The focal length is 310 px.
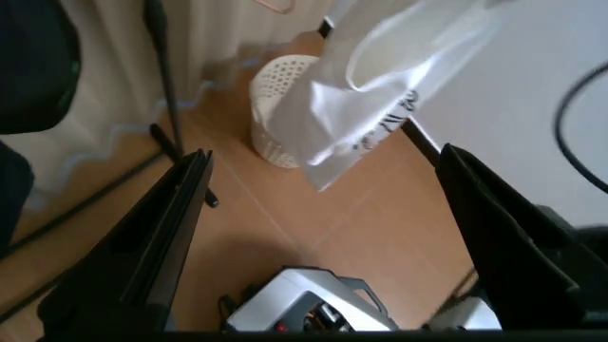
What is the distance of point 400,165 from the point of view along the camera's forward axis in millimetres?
1575

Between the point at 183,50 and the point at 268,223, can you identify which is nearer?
the point at 183,50

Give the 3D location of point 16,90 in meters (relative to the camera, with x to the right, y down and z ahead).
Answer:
(-0.433, -0.122, 0.467)

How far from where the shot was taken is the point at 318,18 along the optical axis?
1.506 metres

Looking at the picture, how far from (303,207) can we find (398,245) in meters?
0.479

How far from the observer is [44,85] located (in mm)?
515

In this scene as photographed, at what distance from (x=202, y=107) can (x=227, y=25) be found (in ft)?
1.377

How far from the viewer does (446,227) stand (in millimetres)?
1536

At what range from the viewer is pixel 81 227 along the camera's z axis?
1.109 metres

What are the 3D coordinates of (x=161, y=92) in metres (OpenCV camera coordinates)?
(-0.541, -0.304, 1.194)

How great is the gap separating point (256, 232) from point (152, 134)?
0.586 meters

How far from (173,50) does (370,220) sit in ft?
3.444

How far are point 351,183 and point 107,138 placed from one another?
1.022 m

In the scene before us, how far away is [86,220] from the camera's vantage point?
112.0 centimetres

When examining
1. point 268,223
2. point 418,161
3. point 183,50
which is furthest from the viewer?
point 418,161

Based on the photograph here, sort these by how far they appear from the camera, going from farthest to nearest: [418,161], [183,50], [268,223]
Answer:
[418,161]
[268,223]
[183,50]

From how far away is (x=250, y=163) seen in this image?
1358 millimetres

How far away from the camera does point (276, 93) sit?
137.8 centimetres

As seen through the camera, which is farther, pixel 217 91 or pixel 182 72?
pixel 217 91

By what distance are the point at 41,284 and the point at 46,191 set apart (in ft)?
1.034

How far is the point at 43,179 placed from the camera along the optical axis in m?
1.015

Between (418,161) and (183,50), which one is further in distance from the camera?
(418,161)

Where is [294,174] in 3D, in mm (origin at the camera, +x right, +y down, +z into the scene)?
(-37, 13, 1398)
